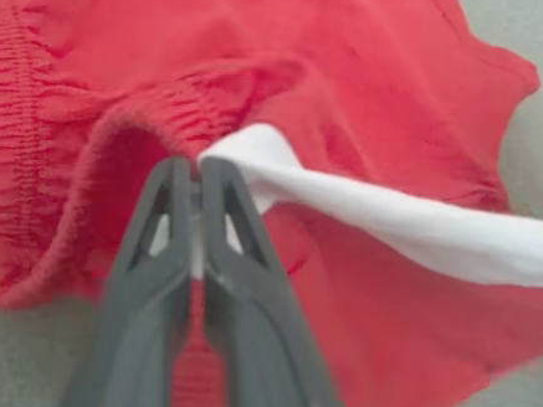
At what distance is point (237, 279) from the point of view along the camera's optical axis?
0.082 meters

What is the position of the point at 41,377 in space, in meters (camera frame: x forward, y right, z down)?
(0.157, -0.061, 0.047)

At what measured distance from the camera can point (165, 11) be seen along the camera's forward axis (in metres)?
0.213

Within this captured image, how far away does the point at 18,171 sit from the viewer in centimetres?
15.7

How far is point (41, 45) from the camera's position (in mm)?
173

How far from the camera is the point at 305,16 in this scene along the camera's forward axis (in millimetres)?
273

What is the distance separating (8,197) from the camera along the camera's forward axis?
0.155 meters

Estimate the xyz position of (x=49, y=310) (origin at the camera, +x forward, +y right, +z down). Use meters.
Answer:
(0.164, -0.062, 0.030)

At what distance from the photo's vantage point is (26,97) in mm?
162

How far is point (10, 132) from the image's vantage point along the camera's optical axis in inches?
6.23

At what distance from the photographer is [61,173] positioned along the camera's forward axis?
6.39 inches

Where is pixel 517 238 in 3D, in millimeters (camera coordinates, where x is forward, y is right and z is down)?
(153, 57, 8)
